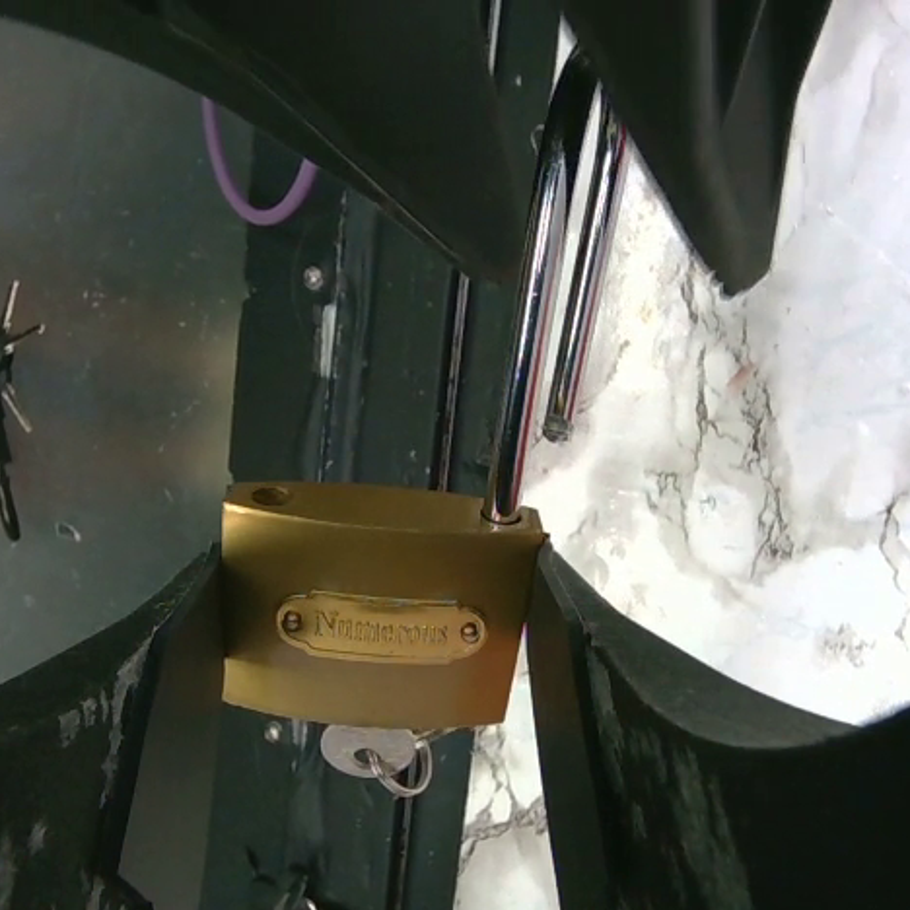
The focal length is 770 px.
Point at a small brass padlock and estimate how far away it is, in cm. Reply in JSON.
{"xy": [376, 601], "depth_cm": 13.6}
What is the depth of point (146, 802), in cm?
9.1
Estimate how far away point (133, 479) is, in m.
0.46
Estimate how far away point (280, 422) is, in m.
0.40
